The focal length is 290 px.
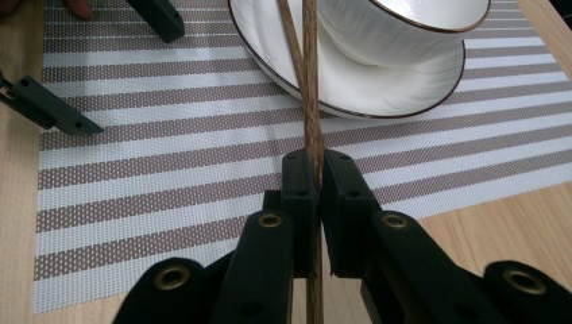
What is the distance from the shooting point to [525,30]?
308 millimetres

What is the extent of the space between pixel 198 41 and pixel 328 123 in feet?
0.362

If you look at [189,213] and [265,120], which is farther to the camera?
[265,120]

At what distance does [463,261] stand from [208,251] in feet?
0.529

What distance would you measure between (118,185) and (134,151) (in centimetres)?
2.1

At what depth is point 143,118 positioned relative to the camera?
17.9 cm

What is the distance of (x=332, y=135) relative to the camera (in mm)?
204

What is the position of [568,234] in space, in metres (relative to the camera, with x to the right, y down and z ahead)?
(0.210, 0.054, 0.216)

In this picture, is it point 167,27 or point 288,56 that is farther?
point 288,56

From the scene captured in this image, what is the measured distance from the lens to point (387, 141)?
0.696 feet

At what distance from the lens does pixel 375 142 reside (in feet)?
0.687

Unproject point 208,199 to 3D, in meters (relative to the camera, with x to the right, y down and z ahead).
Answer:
(-0.044, 0.022, 0.169)

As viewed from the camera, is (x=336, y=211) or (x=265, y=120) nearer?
(x=336, y=211)

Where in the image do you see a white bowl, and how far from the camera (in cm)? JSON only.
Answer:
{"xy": [398, 27], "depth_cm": 15.7}

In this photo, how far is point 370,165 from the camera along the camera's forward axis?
0.660 ft

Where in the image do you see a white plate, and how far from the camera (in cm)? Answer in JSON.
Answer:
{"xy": [378, 97], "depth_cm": 21.5}

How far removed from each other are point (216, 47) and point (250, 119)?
0.063 m

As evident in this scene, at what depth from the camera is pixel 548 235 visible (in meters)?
0.212

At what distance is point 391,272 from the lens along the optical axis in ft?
0.195
